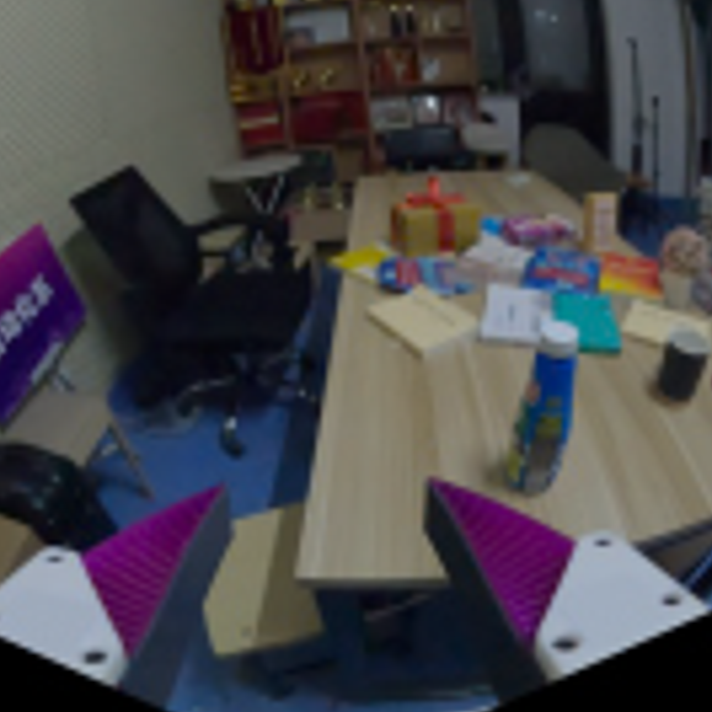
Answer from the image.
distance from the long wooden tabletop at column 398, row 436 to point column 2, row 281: 132cm
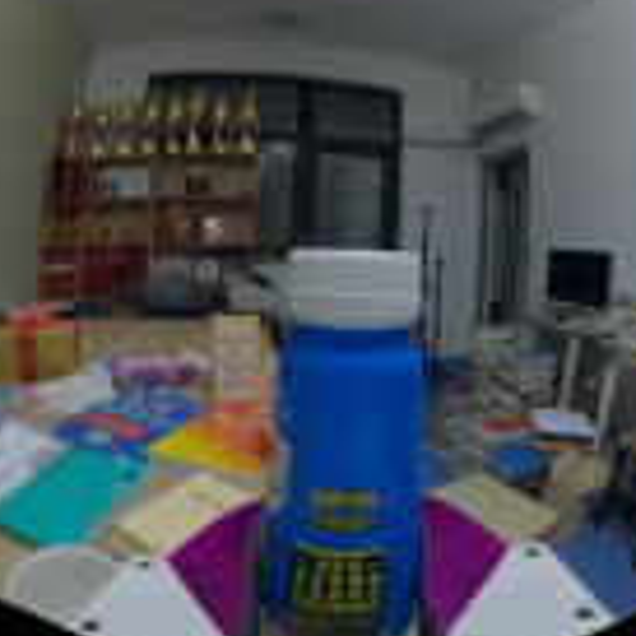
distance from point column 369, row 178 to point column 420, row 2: 169cm
